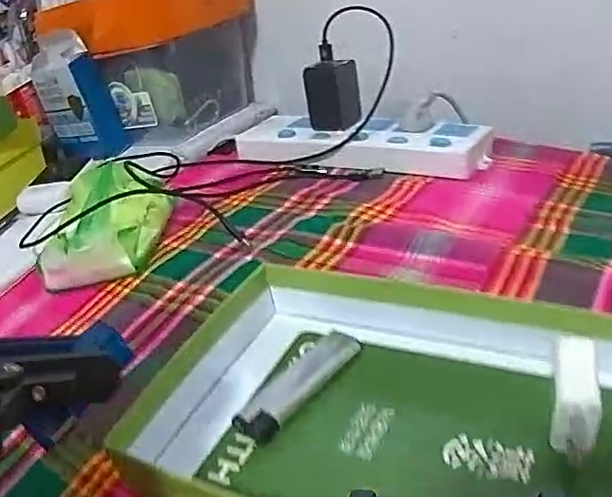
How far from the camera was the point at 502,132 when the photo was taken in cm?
67.3

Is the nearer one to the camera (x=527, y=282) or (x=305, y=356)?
(x=305, y=356)

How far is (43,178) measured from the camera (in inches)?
26.80

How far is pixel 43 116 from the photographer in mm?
768

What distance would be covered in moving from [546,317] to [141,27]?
59.0 cm

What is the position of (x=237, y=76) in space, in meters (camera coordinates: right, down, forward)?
(-0.106, -0.246, 0.812)

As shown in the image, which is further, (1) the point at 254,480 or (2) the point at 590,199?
(2) the point at 590,199

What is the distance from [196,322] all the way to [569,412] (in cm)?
23.5

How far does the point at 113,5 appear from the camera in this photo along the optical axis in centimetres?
64.3

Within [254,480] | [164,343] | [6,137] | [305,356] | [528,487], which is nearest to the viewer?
[528,487]

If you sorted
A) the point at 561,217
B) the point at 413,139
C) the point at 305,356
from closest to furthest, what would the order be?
1. the point at 305,356
2. the point at 561,217
3. the point at 413,139

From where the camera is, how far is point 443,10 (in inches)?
25.53

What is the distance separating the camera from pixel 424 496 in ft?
0.728

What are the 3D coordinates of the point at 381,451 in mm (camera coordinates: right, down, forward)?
(32, 90, 248)

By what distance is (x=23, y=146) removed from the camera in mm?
671

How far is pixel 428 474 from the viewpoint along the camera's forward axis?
23.2 cm

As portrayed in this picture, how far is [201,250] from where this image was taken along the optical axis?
45.6 cm

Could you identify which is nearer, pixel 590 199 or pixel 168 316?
pixel 168 316

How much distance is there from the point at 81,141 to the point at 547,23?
59.7cm

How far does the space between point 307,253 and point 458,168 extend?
159mm

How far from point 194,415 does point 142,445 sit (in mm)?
38

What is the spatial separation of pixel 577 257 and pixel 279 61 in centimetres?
57.6

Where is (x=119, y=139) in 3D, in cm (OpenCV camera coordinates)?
(-25.6, -15.3, 75.9)
